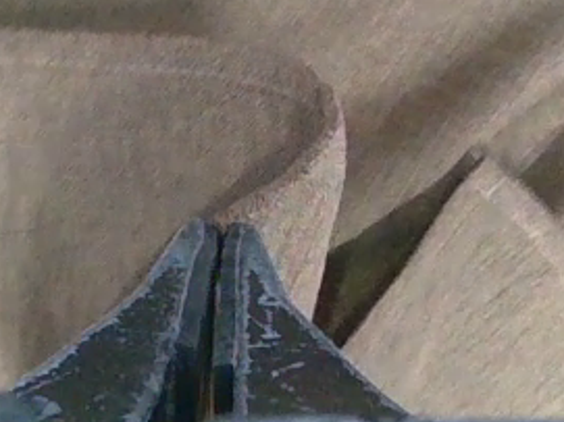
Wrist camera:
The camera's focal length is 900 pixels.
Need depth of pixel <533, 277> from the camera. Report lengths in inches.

Maybe 11.3 inches.

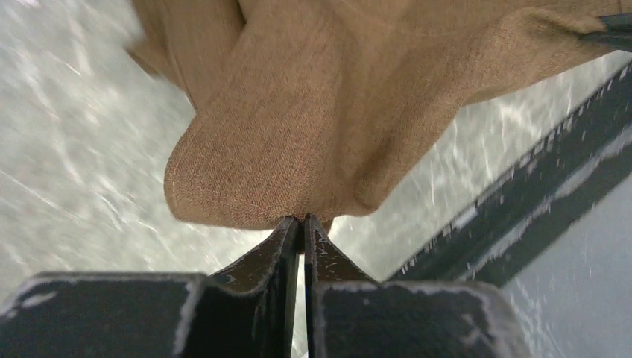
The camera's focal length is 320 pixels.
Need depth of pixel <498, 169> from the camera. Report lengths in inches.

Maybe 14.4 inches.

